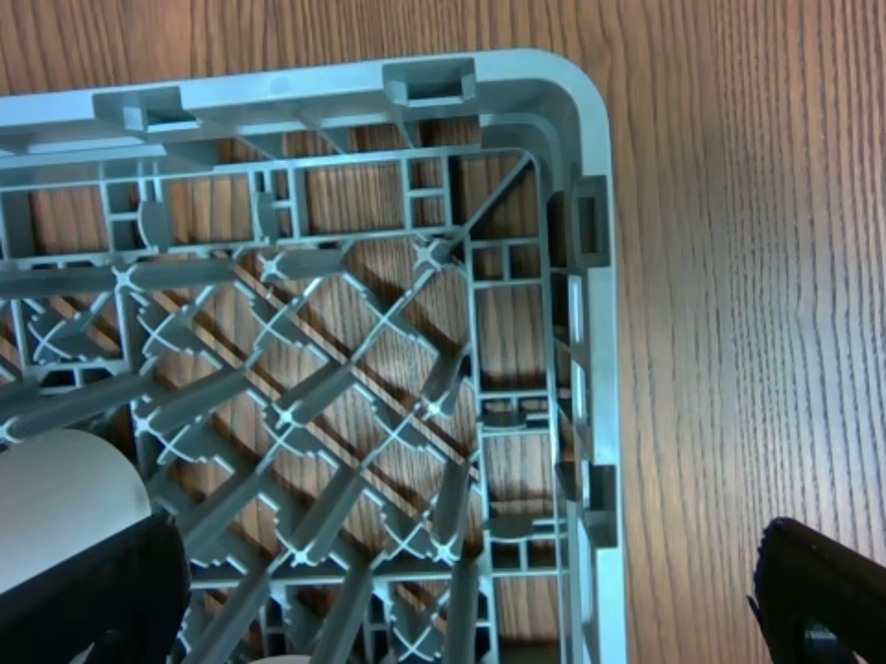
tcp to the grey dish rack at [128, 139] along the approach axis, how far About 16.5 centimeters.
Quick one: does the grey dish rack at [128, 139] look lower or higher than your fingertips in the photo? Higher.
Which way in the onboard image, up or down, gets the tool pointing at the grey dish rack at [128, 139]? Up.
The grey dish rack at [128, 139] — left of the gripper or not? Yes.
